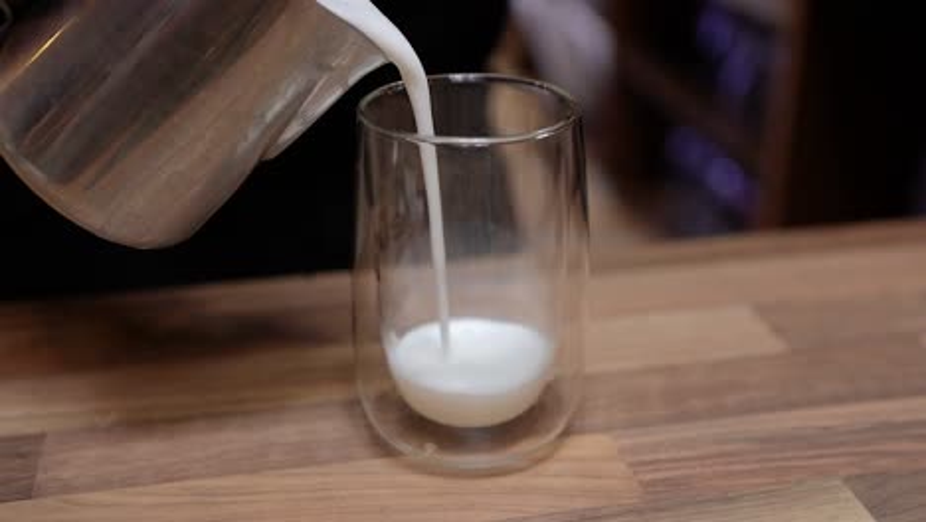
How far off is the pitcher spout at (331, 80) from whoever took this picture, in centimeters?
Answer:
The pitcher spout at (331, 80) sits about 53.8 cm away.
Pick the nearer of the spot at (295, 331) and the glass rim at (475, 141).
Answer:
The glass rim at (475, 141), it seems.
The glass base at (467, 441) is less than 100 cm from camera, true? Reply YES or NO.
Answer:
YES
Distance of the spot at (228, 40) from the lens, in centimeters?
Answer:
About 51.6 cm.
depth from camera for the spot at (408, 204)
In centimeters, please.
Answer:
Roughly 57.0 cm.
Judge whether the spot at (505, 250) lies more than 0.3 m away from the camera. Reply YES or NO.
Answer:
YES
